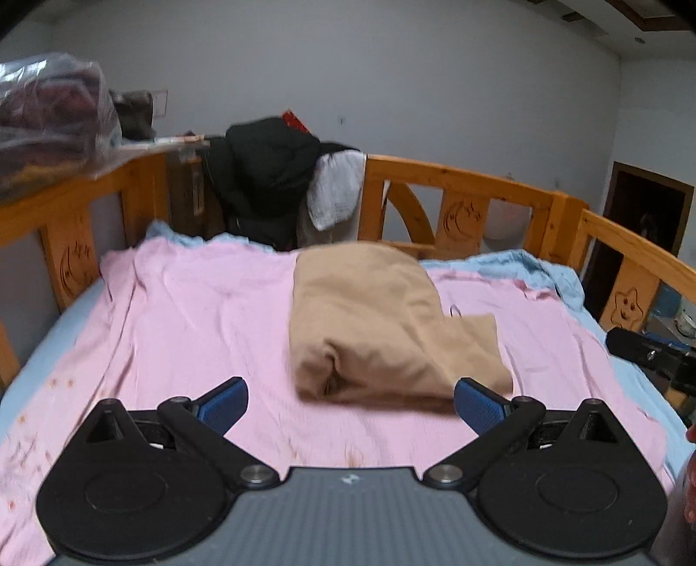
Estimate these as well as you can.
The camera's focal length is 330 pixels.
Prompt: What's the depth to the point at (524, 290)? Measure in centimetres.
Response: Approximately 67.9 centimetres

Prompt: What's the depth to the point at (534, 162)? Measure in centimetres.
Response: Approximately 212.0 centimetres

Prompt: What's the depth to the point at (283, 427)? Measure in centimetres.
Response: Approximately 29.7 centimetres

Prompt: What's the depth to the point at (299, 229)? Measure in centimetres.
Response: Approximately 107.1 centimetres

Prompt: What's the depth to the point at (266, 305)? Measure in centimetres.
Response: Approximately 48.3 centimetres

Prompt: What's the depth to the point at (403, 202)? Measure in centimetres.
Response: Approximately 109.6 centimetres

